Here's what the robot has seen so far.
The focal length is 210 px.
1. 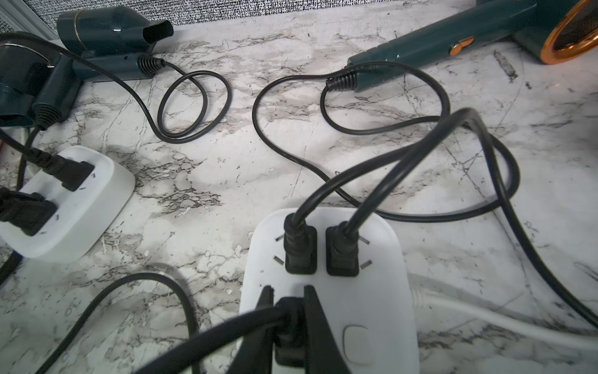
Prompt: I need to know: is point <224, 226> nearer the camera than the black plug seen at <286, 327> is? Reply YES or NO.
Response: NO

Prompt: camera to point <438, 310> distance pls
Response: Roughly 0.133 m from the viewpoint.

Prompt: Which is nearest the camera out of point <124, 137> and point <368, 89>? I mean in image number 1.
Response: Point <368, 89> is nearer the lens.

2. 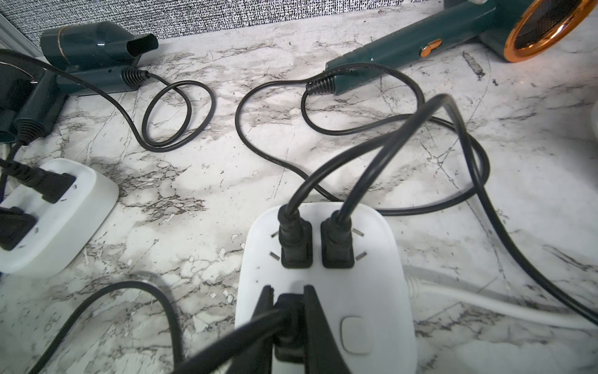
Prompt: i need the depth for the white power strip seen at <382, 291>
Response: About 0.108 m.

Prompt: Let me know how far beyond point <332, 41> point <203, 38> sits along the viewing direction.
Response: 0.073 m more distance.

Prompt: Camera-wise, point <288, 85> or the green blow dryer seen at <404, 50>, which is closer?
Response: The green blow dryer seen at <404, 50> is closer.

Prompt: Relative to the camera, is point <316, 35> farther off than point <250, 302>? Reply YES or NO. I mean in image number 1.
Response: YES

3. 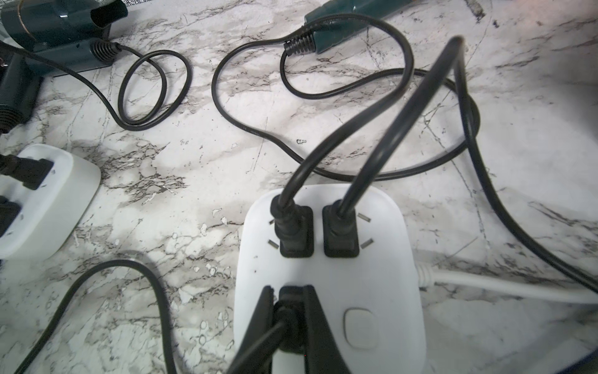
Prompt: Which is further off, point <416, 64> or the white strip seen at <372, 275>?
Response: Point <416, 64> is more distant.

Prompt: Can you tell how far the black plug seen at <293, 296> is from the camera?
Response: 0.089 m.

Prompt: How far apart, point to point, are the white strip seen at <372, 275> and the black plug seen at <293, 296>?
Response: The distance is about 0.045 m.

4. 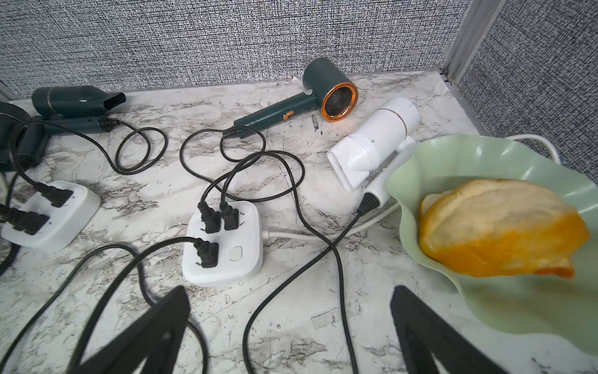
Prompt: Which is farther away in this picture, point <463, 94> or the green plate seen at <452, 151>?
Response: Point <463, 94> is the farther one.

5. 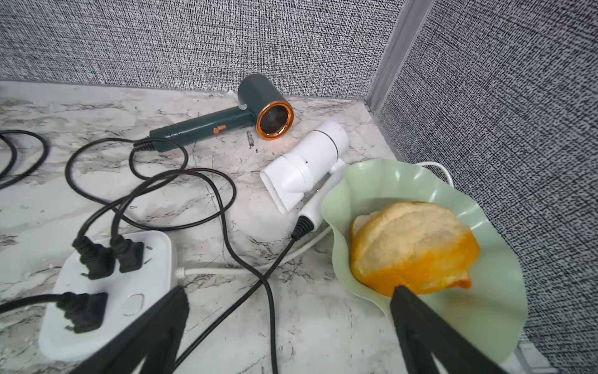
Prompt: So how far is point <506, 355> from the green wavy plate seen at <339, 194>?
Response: Roughly 0.203 m.

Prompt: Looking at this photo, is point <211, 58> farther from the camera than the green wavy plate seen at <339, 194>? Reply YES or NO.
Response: YES

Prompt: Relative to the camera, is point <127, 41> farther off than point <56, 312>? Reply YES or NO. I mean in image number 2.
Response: YES

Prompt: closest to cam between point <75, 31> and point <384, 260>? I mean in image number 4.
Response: Point <384, 260>, by the look of it.

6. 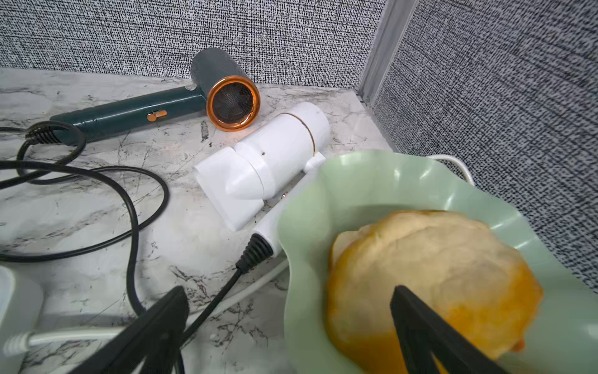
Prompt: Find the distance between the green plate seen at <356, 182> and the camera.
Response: 0.222 m from the camera.

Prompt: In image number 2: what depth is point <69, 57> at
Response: About 0.321 m.

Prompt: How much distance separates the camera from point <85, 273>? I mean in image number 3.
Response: Roughly 0.169 m.

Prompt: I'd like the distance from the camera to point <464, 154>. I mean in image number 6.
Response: It's 0.313 m away.

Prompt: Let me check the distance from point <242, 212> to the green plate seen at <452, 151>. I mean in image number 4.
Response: They're about 0.309 m apart.

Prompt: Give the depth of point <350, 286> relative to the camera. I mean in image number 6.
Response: It's roughly 0.141 m from the lens.

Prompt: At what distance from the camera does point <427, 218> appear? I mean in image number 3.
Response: 0.138 m.

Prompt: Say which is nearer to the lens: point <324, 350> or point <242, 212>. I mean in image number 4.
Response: Point <324, 350> sits closer.

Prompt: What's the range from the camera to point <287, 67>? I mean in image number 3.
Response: 0.218 m, roughly.

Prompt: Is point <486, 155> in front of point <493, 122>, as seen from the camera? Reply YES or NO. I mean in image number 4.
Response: YES

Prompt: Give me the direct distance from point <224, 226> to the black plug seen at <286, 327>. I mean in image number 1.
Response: roughly 0.126 m

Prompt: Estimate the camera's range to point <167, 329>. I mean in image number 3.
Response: That's 0.148 m.

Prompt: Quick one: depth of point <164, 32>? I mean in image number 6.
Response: Roughly 0.360 m from the viewpoint.

